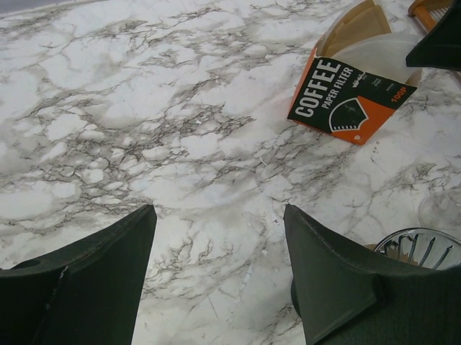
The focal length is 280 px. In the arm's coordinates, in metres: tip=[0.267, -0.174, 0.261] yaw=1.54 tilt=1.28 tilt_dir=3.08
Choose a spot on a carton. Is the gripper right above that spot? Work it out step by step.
Carton: pixel (341, 100)
Where the gripper would land: (210, 263)
Error right in the picture: about 0.178 m
Error up in the picture: about 0.214 m
Picture right, in the arm's axes = (cos(yaw), sin(yaw)) = (cos(1.54), sin(1.54)) = (0.031, 1.000)
Picture up, in the arm's axes = (-sin(yaw), cos(yaw)) = (-1.000, 0.031)
Move = error right * picture right + error up * picture up = 0.178 * (0.031, 1.000) + 0.214 * (-1.000, 0.031) = (-0.208, 0.185) m
Target = tip + move = (0.267, -0.174) + (-0.208, 0.185) = (0.059, 0.011) m
Length of the move = sqrt((-0.208)^2 + 0.185^2) = 0.278 m
Lined up (within 0.02 m)? 0.278 >= 0.02, so no
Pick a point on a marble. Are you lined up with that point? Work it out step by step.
Marble: pixel (138, 102)
Where the gripper would land: (210, 263)
Error right in the picture: about -0.123 m
Error up in the picture: about 0.247 m
Picture right, in the arm's axes = (cos(yaw), sin(yaw)) = (cos(1.54), sin(1.54)) = (0.031, 1.000)
Picture up, in the arm's axes = (-sin(yaw), cos(yaw)) = (-1.000, 0.031)
Move = error right * picture right + error up * picture up = -0.123 * (0.031, 1.000) + 0.247 * (-1.000, 0.031) = (-0.251, -0.115) m
Target = tip + move = (0.267, -0.174) + (-0.251, -0.115) = (0.016, -0.289) m
Length of the move = sqrt((-0.251)^2 + (-0.115)^2) = 0.276 m
Lined up (within 0.02 m)? 0.276 >= 0.02, so no
